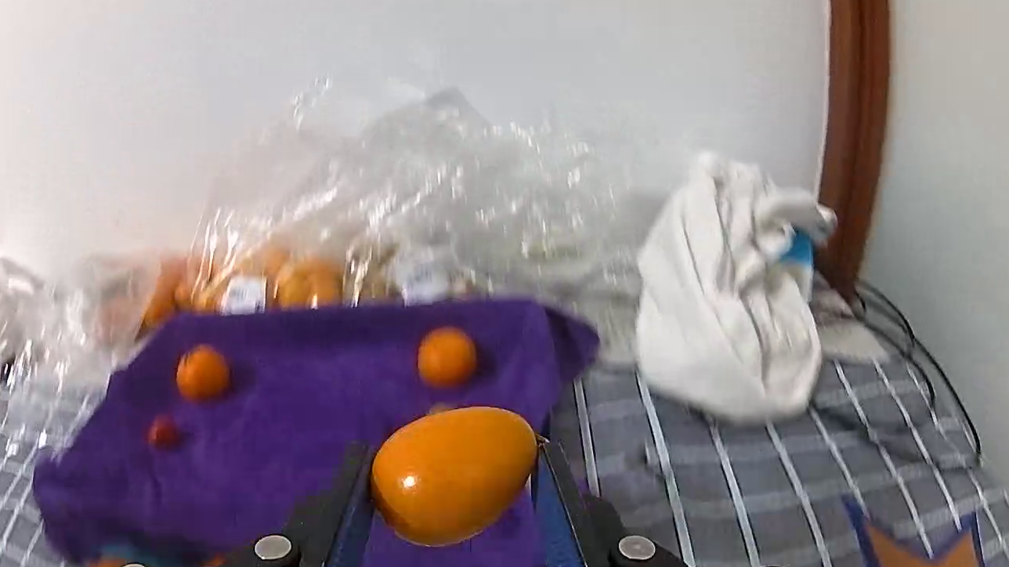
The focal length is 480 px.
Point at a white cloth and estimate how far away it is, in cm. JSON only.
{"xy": [725, 325], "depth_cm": 24.8}
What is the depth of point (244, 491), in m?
0.268
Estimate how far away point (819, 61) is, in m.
0.350
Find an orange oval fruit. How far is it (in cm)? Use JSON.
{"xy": [446, 473], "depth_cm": 10.1}
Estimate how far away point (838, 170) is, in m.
0.388
